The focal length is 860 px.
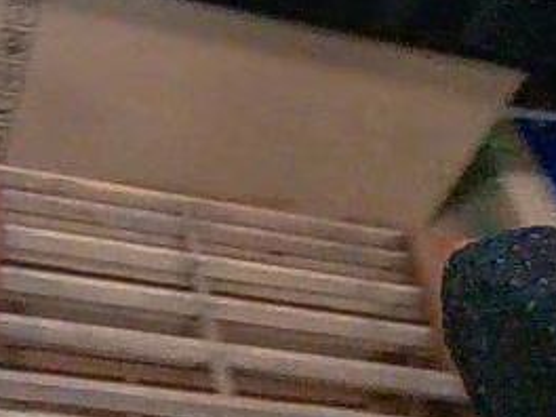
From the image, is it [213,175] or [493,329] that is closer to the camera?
[493,329]

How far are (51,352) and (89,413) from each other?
0.172 ft

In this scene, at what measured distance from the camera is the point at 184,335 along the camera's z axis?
56.8cm

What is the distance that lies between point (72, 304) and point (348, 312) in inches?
8.17

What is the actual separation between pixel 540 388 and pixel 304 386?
49.4cm

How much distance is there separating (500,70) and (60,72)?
362mm

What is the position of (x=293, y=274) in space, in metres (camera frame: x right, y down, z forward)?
(0.009, 0.047, 0.634)

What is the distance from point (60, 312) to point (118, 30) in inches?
8.47

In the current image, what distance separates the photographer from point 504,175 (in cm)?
84.9

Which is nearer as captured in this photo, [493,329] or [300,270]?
[493,329]

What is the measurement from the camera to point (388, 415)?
1.799 ft

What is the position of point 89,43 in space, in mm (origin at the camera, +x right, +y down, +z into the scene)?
(-141, -124, 617)

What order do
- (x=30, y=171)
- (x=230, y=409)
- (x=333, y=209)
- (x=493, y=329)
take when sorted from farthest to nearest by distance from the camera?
(x=333, y=209) → (x=30, y=171) → (x=230, y=409) → (x=493, y=329)

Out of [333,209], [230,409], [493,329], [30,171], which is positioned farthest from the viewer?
[333,209]

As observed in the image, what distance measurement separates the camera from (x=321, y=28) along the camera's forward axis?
26.14 inches

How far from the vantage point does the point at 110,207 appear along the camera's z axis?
62.3 cm

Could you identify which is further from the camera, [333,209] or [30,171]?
[333,209]

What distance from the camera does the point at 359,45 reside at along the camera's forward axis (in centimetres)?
68.3

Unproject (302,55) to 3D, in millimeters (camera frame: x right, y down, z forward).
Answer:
(17, -120, 674)

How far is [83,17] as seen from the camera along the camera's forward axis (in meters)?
0.604

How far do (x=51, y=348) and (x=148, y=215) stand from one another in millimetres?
155

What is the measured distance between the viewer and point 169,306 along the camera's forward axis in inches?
22.13

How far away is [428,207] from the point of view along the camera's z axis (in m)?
0.807
